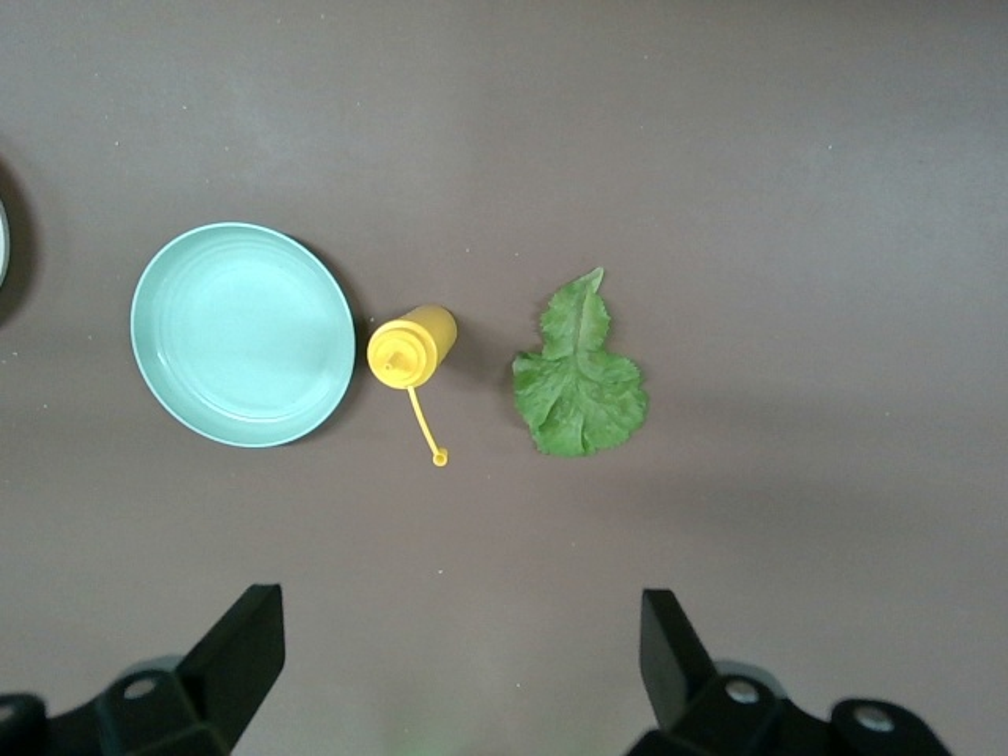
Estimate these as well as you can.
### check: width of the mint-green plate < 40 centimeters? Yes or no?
Yes.

